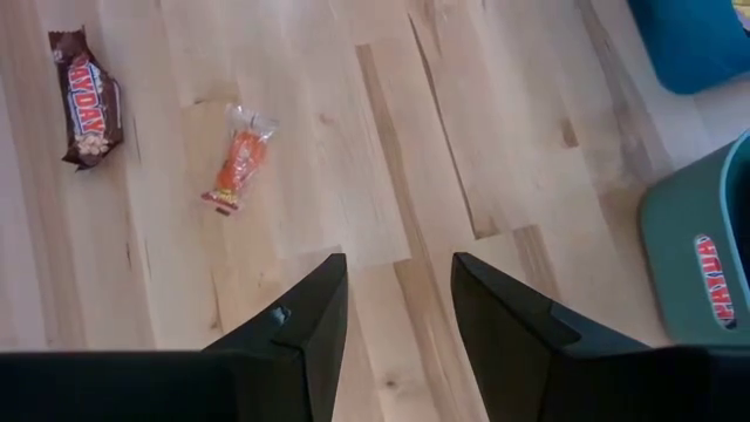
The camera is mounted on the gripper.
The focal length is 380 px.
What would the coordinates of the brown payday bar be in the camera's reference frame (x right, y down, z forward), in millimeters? -186, -80, 248
